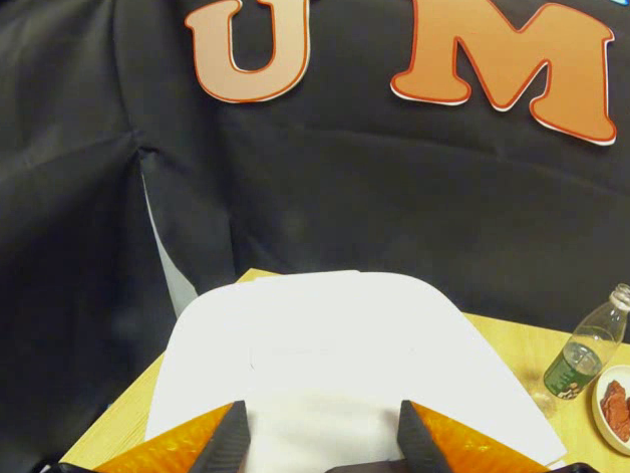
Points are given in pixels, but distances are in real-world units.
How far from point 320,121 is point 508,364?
53.8 centimetres

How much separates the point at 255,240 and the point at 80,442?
60.1 cm

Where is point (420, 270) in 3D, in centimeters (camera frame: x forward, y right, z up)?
(55.3, 19.1, -6.6)

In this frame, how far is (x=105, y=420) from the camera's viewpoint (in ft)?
0.994

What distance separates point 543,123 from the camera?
0.349 m

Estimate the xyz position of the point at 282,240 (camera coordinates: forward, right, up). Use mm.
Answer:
(692, -70, -9)

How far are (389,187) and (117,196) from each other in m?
0.611

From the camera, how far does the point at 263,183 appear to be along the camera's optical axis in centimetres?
63.9

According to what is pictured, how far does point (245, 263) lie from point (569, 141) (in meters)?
0.789

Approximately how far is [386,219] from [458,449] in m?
0.475

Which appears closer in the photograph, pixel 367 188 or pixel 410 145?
pixel 410 145

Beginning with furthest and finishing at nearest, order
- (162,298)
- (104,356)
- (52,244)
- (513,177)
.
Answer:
1. (162,298)
2. (104,356)
3. (52,244)
4. (513,177)

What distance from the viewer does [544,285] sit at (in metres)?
0.456

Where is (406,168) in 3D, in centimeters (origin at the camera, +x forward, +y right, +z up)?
(48.2, 14.2, 12.5)

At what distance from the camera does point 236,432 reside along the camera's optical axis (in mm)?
120

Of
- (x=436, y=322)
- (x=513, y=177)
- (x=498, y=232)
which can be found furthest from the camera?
(x=498, y=232)

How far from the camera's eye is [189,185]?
2.480ft

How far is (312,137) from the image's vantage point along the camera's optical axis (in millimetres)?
536

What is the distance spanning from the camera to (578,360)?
0.246m

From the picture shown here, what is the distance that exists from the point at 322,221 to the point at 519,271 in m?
0.373

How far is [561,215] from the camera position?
39.7 cm

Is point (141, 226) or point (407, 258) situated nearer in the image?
point (407, 258)

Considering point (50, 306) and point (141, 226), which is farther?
point (141, 226)
